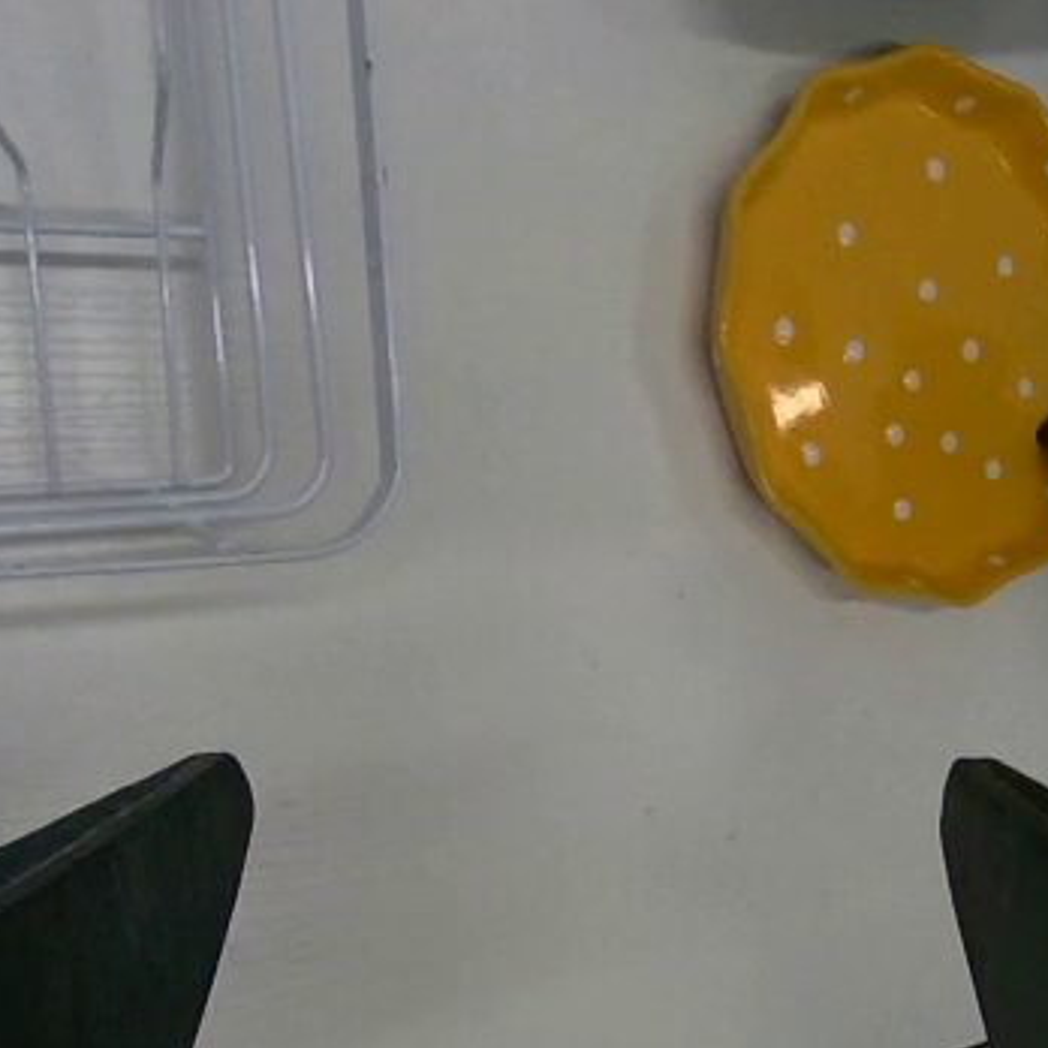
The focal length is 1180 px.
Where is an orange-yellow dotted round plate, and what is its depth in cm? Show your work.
Pixel: (923, 290)
Edges: (903, 595), (947, 51)
Size in the image = sqrt((947 - 903)^2 + (595 - 51)^2) = 546 px
Physical size: about 19.2 cm
Depth = focal length * physical size / size in the image = 1180 * 19.2 / 546 = 41.5 cm
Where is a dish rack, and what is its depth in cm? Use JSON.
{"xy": [37, 299], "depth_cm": 29.5}
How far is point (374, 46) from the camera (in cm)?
33.4
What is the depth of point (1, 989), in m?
0.093
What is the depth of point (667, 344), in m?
0.388
